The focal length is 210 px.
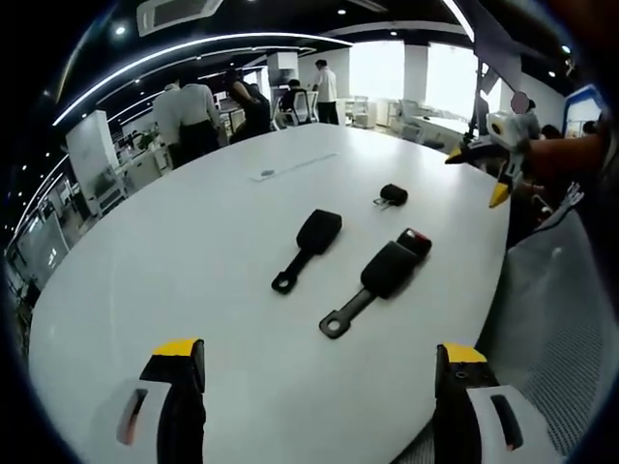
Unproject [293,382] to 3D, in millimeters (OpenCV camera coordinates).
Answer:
(-26, 142, 177)

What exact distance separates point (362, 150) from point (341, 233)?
17.86 inches

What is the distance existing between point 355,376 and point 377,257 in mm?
150

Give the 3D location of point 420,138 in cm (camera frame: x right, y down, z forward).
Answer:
(124.4, -130.7, 204.2)

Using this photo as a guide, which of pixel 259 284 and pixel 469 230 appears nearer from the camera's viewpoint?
pixel 259 284

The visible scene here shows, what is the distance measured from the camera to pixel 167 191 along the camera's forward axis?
1.730ft

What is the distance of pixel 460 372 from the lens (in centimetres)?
6.2

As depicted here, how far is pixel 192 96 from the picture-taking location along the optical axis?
3.395ft

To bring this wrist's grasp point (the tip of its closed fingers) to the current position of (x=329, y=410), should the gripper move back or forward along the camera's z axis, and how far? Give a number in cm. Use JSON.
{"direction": "forward", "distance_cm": 3.8}

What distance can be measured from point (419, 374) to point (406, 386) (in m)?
0.020

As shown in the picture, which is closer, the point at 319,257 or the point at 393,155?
the point at 319,257

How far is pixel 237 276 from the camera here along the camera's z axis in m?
0.281

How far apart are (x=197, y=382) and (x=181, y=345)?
24mm

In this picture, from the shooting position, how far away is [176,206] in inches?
17.58

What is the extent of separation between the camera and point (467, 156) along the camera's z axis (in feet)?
0.922

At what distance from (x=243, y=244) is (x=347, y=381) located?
10.32 inches

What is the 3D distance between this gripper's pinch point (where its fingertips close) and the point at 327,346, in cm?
10.5

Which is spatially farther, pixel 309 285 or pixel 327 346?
pixel 309 285

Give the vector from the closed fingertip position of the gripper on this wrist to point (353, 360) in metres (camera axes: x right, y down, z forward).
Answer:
(0.034, 0.065, 0.078)

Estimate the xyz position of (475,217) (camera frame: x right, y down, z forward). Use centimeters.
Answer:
(35.9, -6.5, 36.6)

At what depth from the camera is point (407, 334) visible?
208 mm

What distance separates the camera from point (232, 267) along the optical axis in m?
0.293

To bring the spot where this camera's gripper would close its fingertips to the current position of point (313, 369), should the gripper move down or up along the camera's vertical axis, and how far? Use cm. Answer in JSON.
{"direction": "down", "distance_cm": 7.3}

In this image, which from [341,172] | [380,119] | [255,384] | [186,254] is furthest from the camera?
[380,119]

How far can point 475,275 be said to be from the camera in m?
0.257

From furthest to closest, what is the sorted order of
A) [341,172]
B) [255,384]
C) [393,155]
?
1. [393,155]
2. [341,172]
3. [255,384]

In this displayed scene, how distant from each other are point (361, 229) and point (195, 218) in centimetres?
35.1
